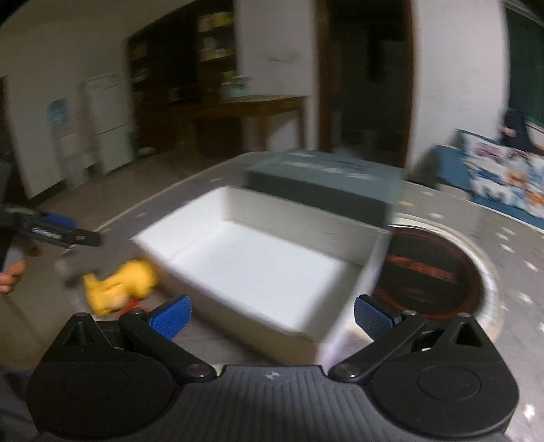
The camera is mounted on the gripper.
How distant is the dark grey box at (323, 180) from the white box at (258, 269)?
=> Just about 0.194m.
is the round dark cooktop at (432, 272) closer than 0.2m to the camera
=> no
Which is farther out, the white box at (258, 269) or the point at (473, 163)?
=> the point at (473, 163)
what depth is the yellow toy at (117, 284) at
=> I'd say 0.272m.
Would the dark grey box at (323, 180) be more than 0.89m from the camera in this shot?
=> no
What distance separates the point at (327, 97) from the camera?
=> Looks like 1.851m.
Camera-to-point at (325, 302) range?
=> I'd estimate 0.280m.
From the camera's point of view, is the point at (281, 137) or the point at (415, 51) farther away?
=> The point at (281, 137) is more distant.
